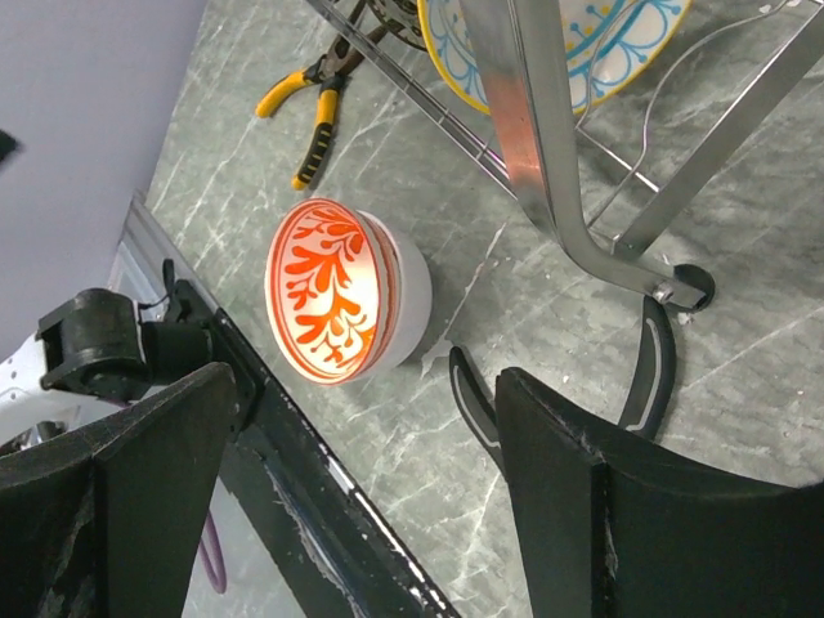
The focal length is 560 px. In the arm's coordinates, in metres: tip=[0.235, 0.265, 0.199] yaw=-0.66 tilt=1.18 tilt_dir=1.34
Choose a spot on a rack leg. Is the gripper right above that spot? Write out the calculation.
Rack leg: at (798, 54)
Spot straight below the gripper: (633, 379)
Offset right in the picture ~ 0.086 m
Offset up in the picture ~ 0.106 m
Picture right, in the arm's axes = (cos(yaw), sin(yaw)) = (cos(-0.66), sin(-0.66)) = (0.790, -0.613)
Picture up, in the arm's axes = (-sin(yaw), cos(yaw)) = (0.613, 0.790)
Move = offset right * picture right + offset up * picture up = 0.086 * (0.790, -0.613) + 0.106 * (0.613, 0.790) = (0.133, 0.031) m
Goal = tip + move = (0.235, 0.265) + (0.133, 0.031) = (0.368, 0.296) m
Distance to move = sqrt(0.133**2 + 0.031**2) = 0.137 m
Lined up (within 0.02 m)? 0.137 >= 0.02, so no
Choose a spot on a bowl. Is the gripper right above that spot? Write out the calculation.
Bowl: at (346, 273)
Spot straight below the gripper: (633, 379)
Offset right in the picture ~ -0.181 m
Offset up in the picture ~ 0.072 m
Picture right, in the arm's axes = (cos(yaw), sin(yaw)) = (cos(-0.66), sin(-0.66)) = (0.790, -0.613)
Picture up, in the arm's axes = (-sin(yaw), cos(yaw)) = (0.613, 0.790)
Move = offset right * picture right + offset up * picture up = -0.181 * (0.790, -0.613) + 0.072 * (0.613, 0.790) = (-0.099, 0.168) m
Goal = tip + move = (0.235, 0.265) + (-0.099, 0.168) = (0.136, 0.433) m
Distance to move = sqrt((-0.099)**2 + 0.168**2) = 0.195 m
Lined up (within 0.02 m)? 0.195 >= 0.02, so no
